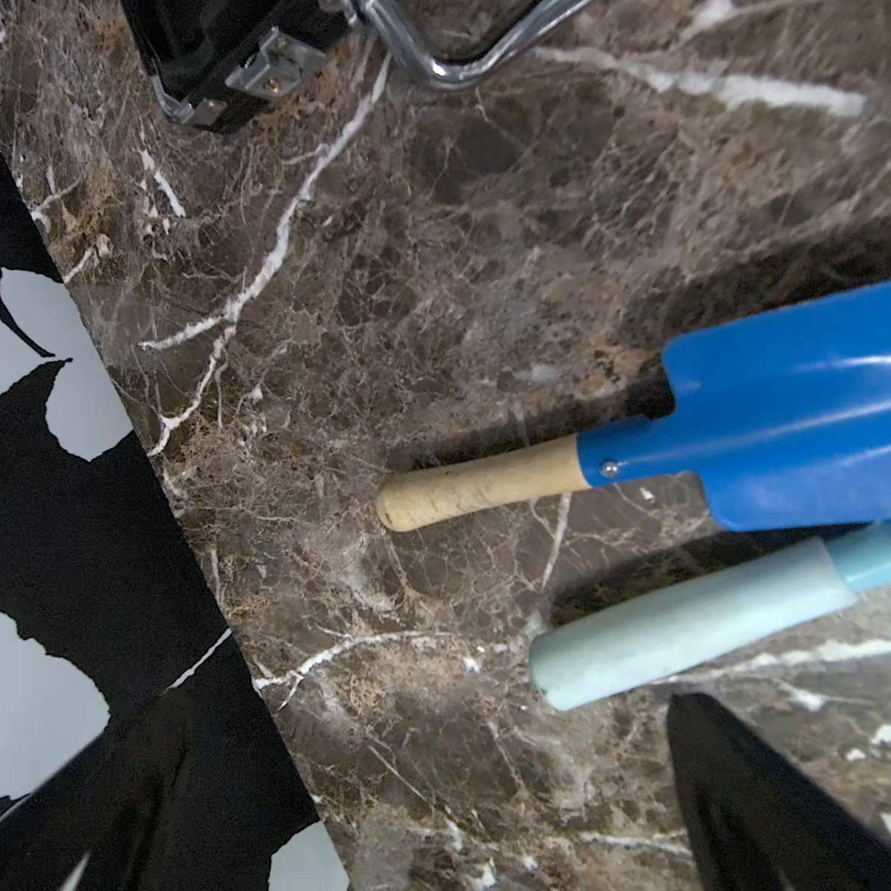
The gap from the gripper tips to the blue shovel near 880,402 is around 0.124 m.
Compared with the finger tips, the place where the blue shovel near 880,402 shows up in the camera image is higher.
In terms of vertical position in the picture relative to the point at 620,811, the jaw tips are further up.
